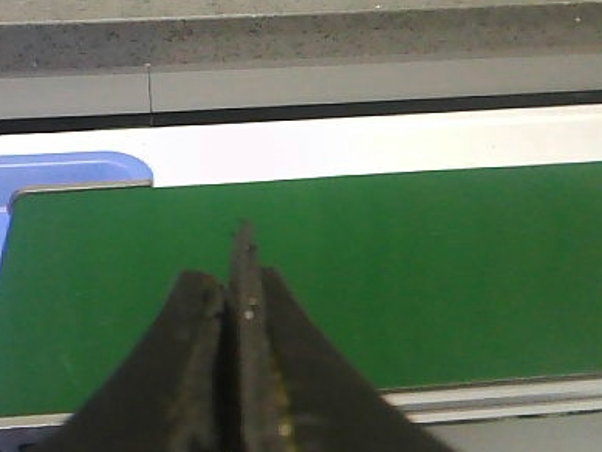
[request] Of the surface at <138, 22> and the surface at <61, 188>, which one is farther from the camera? Answer in JSON.
[reply] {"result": "surface at <138, 22>"}
[request] Of the surface at <502, 434> and the surface at <121, 27>, which one is farther from the camera? Answer in JSON.
[reply] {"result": "surface at <121, 27>"}
[request] Of the surface at <543, 243> and the surface at <248, 265>, which one is farther from the camera? Answer in JSON.
[reply] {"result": "surface at <543, 243>"}
[request] Estimate depth: the surface at <358, 282>. (Unit: centimeters) Answer in JSON.
[reply] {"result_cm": 37.9}
